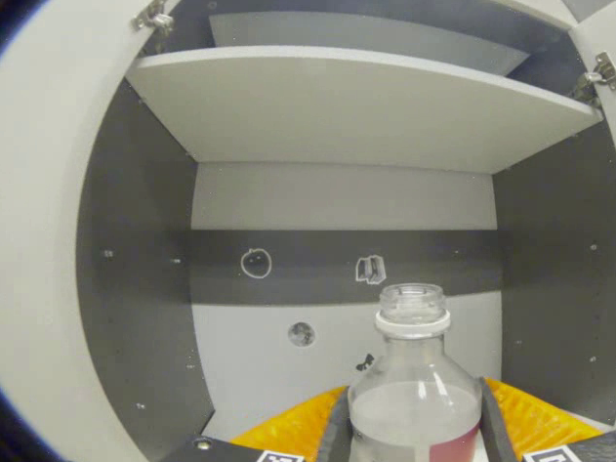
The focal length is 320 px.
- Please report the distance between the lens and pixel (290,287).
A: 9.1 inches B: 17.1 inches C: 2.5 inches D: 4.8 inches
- B: 17.1 inches
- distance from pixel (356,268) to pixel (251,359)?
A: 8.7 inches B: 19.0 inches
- A: 8.7 inches
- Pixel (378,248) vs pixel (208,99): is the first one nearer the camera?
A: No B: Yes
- A: No
